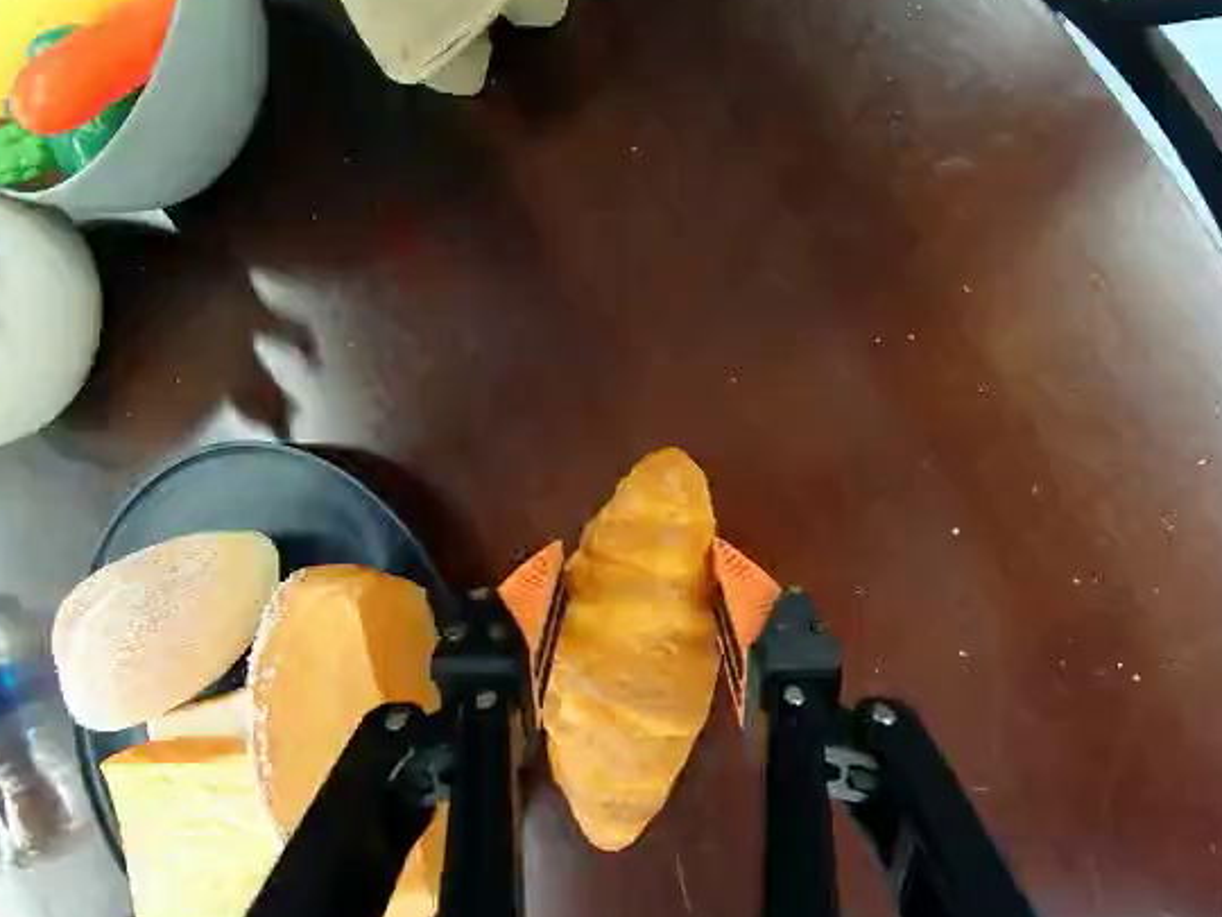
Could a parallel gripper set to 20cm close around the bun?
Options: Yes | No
Yes
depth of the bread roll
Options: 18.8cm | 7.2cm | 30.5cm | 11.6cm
18.8cm
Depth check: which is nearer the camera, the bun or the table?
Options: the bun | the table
the table
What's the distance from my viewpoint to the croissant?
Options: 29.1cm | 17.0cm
17.0cm
